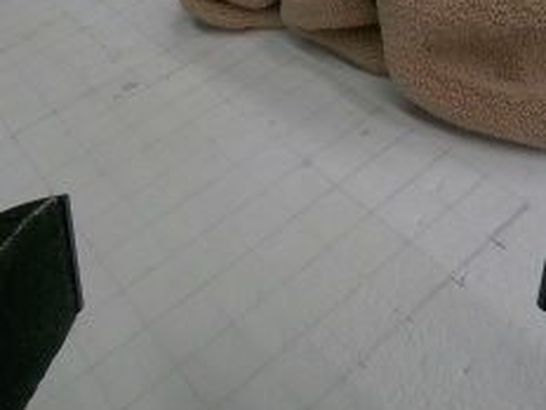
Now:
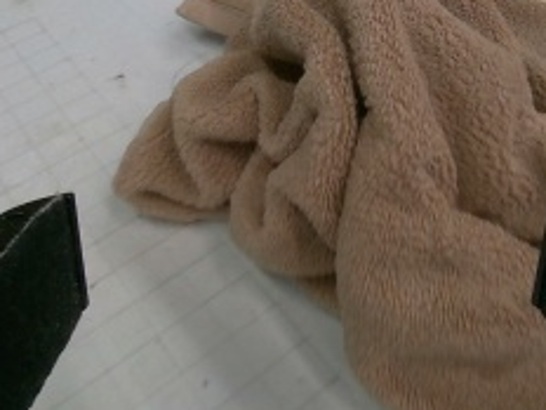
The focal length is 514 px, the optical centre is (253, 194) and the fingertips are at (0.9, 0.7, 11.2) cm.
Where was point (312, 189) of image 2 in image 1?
out of view
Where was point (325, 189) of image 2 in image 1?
out of view
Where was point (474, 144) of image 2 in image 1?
out of view
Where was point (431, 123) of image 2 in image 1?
out of view
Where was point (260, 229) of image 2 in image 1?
out of view
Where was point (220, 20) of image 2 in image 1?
out of view
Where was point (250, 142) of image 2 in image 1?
out of view
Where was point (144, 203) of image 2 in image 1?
[207, 8]
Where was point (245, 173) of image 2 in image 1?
out of view
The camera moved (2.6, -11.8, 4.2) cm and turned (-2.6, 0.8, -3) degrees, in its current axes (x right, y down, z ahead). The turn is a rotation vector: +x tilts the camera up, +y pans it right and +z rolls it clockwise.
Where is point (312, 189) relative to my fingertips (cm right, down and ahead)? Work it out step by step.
Same point in image 1: out of view, so can't triangulate
Estimated depth ~ 17.1 cm
Right of the camera = (x - centre x) * depth / focal length = (312 - 253) * 17.1 / 514 = 2.0 cm
Down from the camera = (y - centre y) * depth / focal length = (189 - 194) * 17.1 / 514 = -0.2 cm
From the fingertips = (right, down, depth) - fingertips = (2.0, -0.2, 17.1) - (0.9, 0.7, 11.2) = (1.1, -0.9, 5.9) cm
Between the fingers? no
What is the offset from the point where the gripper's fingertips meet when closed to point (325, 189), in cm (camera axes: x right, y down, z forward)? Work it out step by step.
Same point in image 1: out of view, so can't triangulate
Estimated depth ~ 17.2 cm
Right of the camera = (x - centre x) * depth / focal length = (325 - 253) * 17.2 / 514 = 2.4 cm
Down from the camera = (y - centre y) * depth / focal length = (189 - 194) * 17.2 / 514 = -0.2 cm
From the fingertips = (right, down, depth) - fingertips = (2.4, -0.2, 17.2) - (0.9, 0.7, 11.2) = (1.5, -0.9, 6.0) cm
Between the fingers? no
